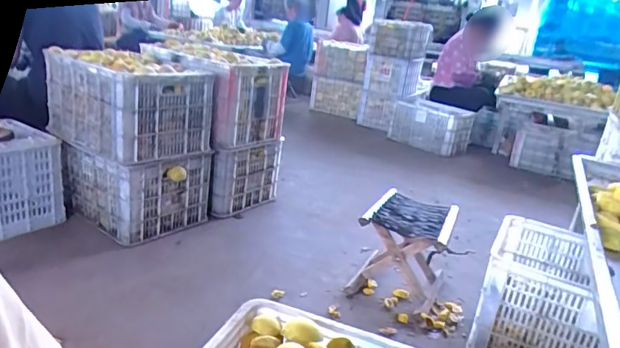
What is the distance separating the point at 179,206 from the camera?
5.021ft

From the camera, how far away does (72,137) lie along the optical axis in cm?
147.5

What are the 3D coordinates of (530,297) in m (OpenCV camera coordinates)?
(0.522, 0.293, 1.117)

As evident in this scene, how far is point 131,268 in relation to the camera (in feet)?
4.517

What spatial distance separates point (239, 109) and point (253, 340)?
94.2cm

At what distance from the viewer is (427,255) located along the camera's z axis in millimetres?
1318

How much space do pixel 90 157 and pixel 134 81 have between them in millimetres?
339

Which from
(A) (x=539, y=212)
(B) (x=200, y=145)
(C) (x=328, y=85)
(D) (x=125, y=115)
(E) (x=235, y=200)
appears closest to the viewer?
(D) (x=125, y=115)

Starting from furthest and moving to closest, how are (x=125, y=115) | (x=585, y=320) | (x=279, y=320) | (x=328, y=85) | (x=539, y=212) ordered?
(x=328, y=85) → (x=539, y=212) → (x=125, y=115) → (x=585, y=320) → (x=279, y=320)

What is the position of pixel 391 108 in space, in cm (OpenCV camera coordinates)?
(49.4, -40.0, 287.0)

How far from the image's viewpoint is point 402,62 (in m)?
2.471

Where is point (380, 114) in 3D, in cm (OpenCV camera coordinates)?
(42.9, -36.2, 288.7)

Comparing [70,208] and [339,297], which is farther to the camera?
[70,208]

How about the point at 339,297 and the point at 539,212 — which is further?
the point at 539,212

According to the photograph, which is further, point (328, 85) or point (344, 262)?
point (328, 85)

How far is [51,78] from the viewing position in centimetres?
149.7

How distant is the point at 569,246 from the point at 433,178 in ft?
4.016

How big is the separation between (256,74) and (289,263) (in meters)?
0.655

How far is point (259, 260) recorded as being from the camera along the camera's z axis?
1.436 m

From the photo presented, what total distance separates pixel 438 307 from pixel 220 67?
0.979 metres

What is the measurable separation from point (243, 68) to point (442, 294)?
97.4 cm

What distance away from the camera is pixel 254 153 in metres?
1.704

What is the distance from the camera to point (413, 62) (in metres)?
2.750
